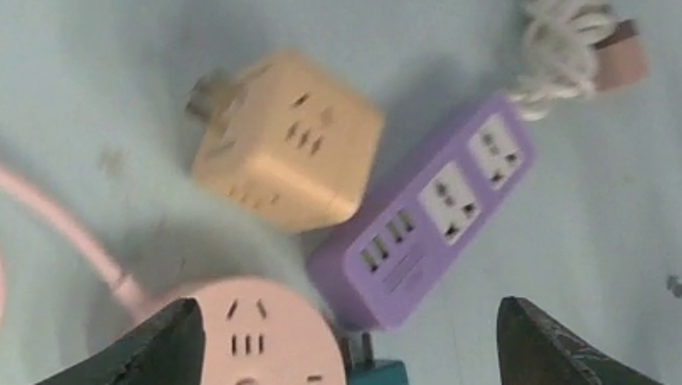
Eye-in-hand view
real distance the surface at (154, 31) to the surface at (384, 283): 6.1 inches.
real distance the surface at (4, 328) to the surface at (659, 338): 18.2 inches.
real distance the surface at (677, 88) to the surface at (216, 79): 18.2 inches.
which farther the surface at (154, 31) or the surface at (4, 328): The surface at (154, 31).
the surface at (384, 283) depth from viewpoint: 13.6 inches.
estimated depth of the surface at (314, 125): 11.8 inches.
